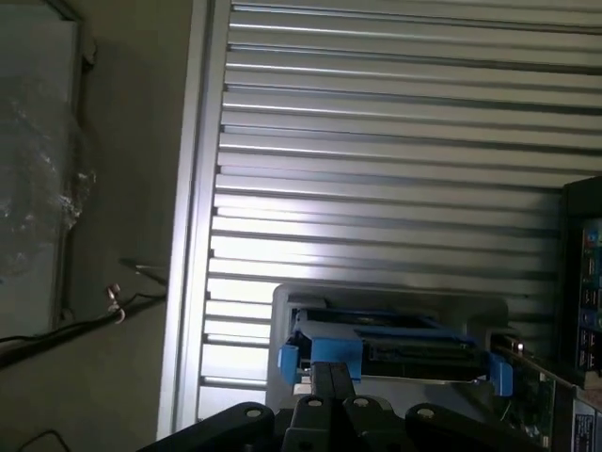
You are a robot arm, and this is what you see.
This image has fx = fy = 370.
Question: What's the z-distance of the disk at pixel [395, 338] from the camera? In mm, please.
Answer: 209 millimetres

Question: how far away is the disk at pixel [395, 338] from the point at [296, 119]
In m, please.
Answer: 0.228 metres

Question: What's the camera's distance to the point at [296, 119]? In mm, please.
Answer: 353 millimetres

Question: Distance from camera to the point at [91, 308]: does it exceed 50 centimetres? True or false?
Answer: true

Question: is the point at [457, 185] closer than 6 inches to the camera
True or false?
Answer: false

